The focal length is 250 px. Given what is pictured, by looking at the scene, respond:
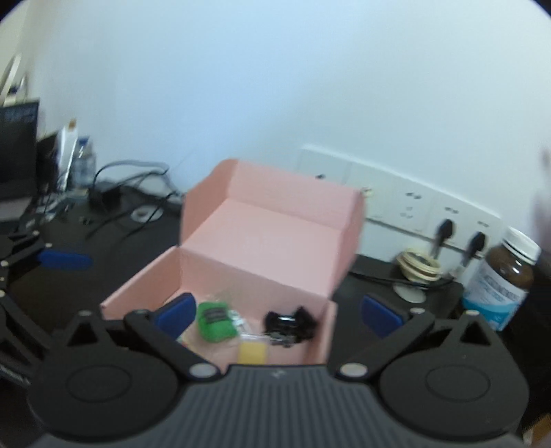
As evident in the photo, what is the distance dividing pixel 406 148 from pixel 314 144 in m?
0.163

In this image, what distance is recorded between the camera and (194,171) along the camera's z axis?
1.625ft

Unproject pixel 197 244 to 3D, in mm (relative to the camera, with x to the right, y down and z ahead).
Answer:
(-87, 11, 270)

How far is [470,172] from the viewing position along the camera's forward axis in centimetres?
36.1

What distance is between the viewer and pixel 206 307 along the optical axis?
23.9 cm

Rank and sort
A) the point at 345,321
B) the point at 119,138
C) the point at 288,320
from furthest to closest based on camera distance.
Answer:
1. the point at 119,138
2. the point at 345,321
3. the point at 288,320

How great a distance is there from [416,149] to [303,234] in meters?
0.267

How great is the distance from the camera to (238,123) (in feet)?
1.440

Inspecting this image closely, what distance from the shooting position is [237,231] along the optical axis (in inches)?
11.60

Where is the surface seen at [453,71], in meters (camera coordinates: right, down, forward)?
(0.315, -0.290, 0.301)

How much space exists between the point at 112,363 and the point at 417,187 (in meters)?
0.466

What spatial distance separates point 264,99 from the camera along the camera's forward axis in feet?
1.352

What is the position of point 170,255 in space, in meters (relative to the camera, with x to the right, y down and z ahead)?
(-0.111, 0.023, 0.251)

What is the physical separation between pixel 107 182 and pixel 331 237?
46.6cm

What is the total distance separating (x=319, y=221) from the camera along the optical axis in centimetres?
32.3

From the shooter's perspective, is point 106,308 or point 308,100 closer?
point 106,308

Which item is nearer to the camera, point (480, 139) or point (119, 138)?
point (480, 139)

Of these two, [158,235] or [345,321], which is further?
[158,235]

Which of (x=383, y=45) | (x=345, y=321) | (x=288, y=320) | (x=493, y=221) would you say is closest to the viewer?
(x=288, y=320)

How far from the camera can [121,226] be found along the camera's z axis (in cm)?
37.8

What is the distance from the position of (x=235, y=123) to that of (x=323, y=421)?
0.476 metres

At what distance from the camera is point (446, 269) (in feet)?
1.412

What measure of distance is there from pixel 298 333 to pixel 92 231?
359 mm
